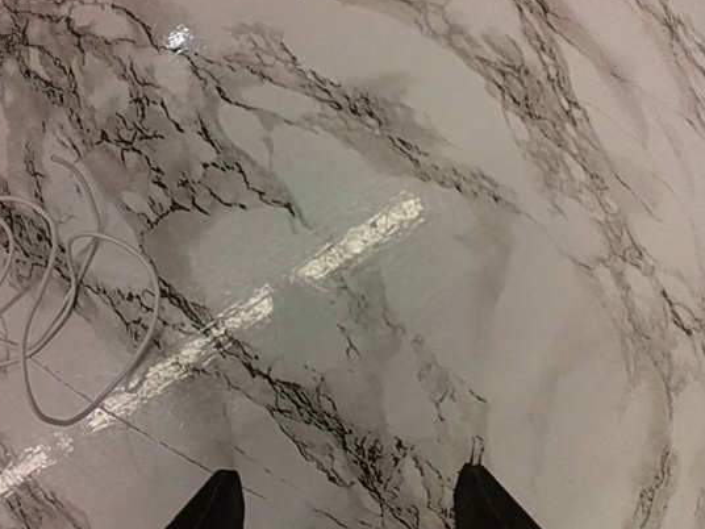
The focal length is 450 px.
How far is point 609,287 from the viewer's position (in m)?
0.17

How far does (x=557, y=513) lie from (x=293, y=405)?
0.389ft

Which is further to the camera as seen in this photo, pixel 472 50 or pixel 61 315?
pixel 472 50

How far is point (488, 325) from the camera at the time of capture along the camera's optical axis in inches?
6.23

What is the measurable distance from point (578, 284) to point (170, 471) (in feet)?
0.55

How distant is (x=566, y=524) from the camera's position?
6.13 inches

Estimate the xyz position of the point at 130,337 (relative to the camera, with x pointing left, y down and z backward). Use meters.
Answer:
(0.076, 0.025, -0.142)

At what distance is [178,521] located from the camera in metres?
0.07

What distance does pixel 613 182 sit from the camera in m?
0.17

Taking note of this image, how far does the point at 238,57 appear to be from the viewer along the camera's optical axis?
0.511ft

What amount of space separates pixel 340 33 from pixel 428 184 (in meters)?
0.07

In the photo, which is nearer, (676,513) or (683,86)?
(676,513)

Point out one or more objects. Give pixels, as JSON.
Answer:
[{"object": "loose cable", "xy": [29, 305]}]

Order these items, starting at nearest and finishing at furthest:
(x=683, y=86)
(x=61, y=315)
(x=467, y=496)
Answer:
(x=467, y=496) → (x=61, y=315) → (x=683, y=86)

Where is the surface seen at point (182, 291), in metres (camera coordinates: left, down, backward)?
(0.058, 0.009, -0.146)

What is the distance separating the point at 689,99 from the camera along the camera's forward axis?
18.4cm

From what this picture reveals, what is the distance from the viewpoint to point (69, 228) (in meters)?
0.14

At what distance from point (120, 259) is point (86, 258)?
0.045ft
